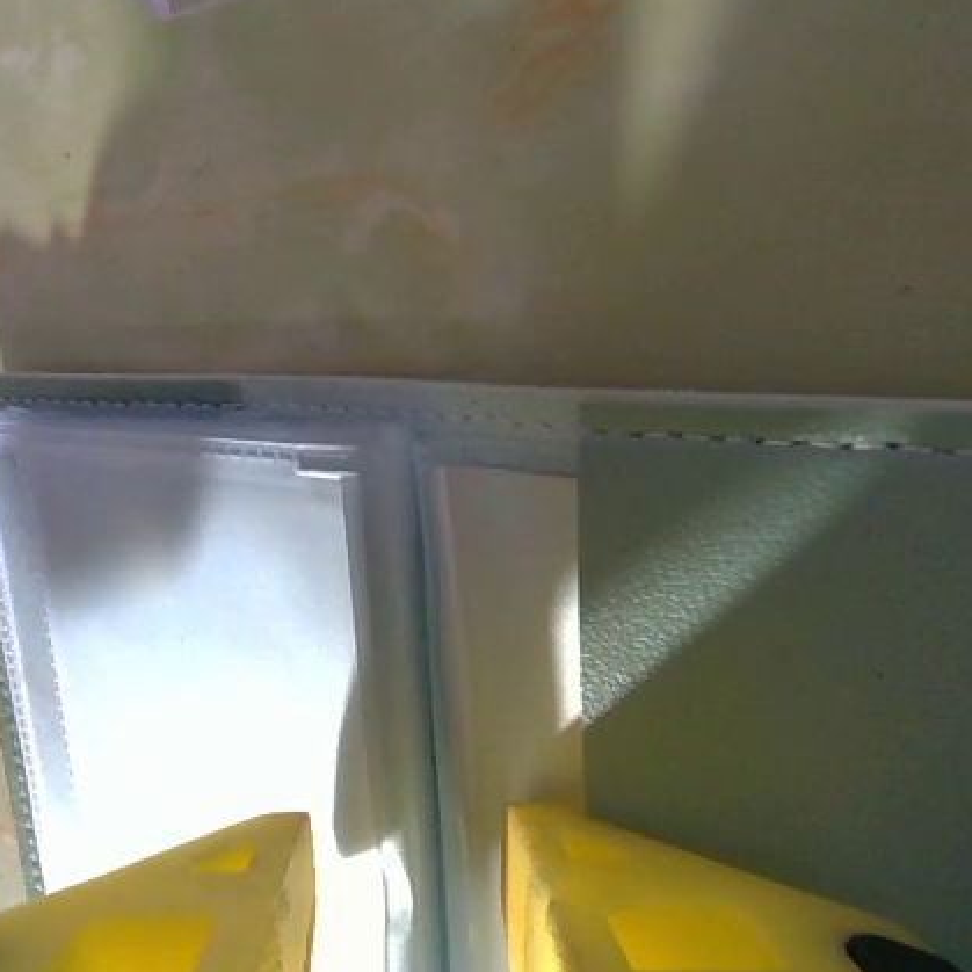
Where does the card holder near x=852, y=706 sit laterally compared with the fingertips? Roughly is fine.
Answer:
right by 3cm
